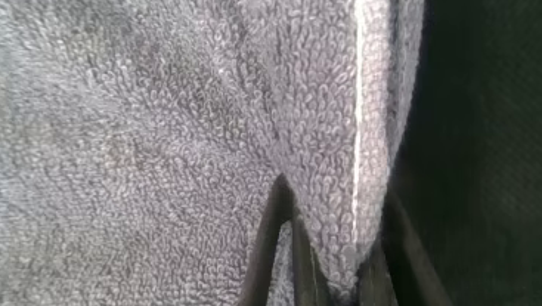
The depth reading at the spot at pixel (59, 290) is 15.5 centimeters.
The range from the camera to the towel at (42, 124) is 14.8 centimeters.
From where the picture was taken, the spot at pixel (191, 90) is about 13.6 centimeters away.
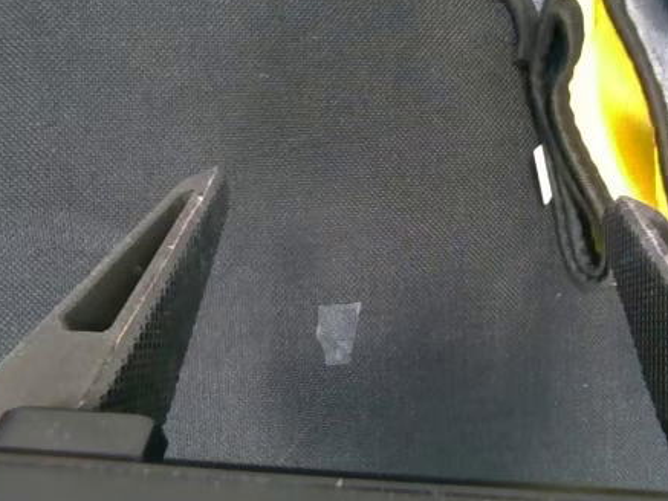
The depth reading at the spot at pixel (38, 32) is 18.7 centimeters.
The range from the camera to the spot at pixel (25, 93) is 18.7 centimeters.
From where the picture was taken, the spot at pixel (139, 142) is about 19.4 centimeters away.
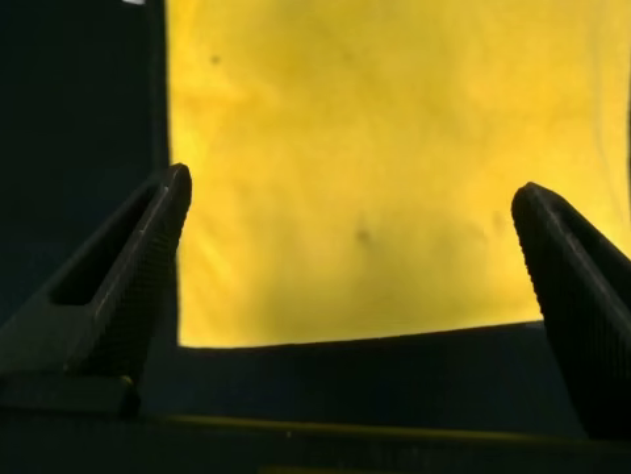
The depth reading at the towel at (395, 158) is 24.4 centimeters.
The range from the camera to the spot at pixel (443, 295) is 25.1 centimeters.
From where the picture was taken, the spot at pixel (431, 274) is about 24.9 centimeters away.
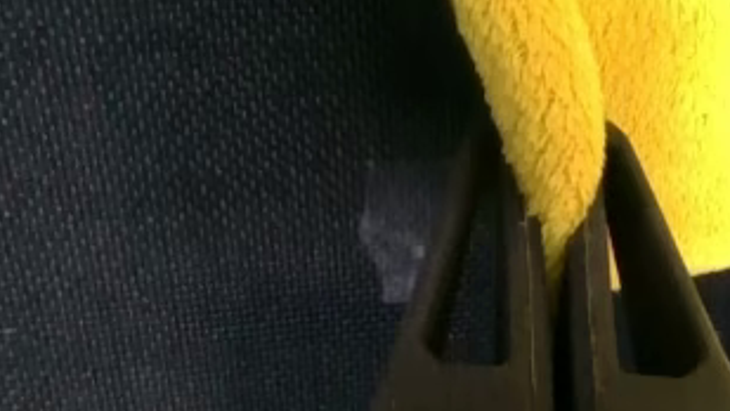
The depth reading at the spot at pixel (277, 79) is 11.7 centimeters.
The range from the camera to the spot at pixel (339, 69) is 11.8 centimeters.
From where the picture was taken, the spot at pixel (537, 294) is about 9.1 centimeters away.
